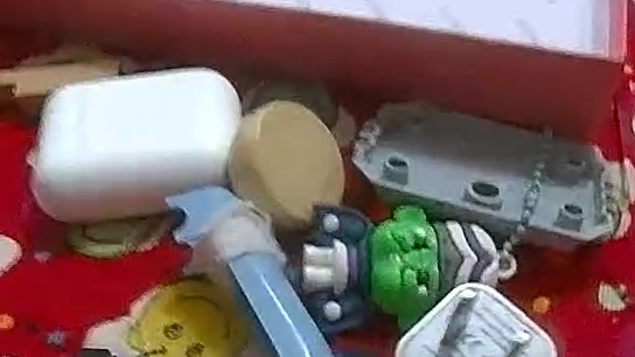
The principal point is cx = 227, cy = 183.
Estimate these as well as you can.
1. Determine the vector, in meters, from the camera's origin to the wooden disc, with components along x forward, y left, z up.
(0.174, -0.014, 0.007)
